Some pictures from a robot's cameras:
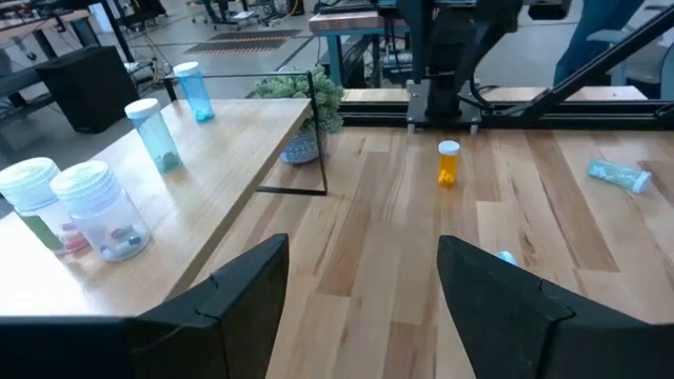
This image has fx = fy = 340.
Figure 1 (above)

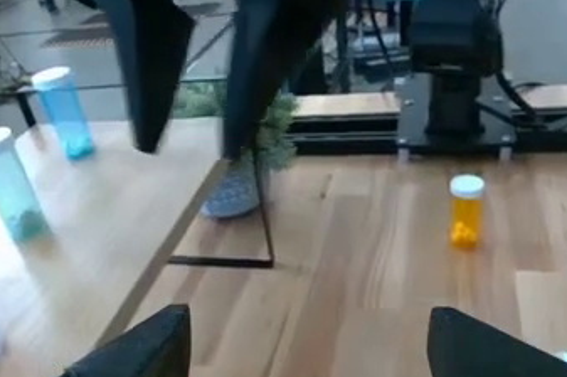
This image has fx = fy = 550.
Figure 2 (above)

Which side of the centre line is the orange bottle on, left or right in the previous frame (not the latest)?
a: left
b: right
b
